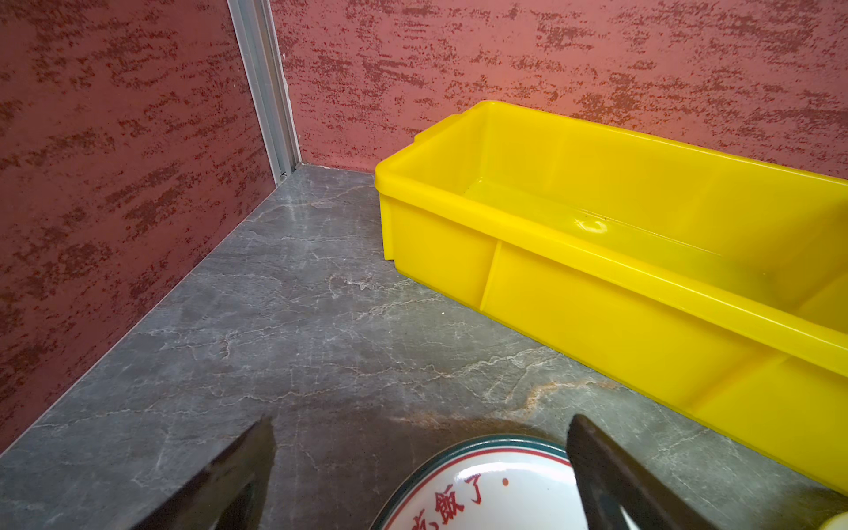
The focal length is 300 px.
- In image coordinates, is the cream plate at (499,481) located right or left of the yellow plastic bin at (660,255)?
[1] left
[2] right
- [1] left
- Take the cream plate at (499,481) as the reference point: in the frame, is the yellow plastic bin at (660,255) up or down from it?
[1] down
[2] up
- [2] up
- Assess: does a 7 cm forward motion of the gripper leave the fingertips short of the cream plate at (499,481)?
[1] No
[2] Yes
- [1] No
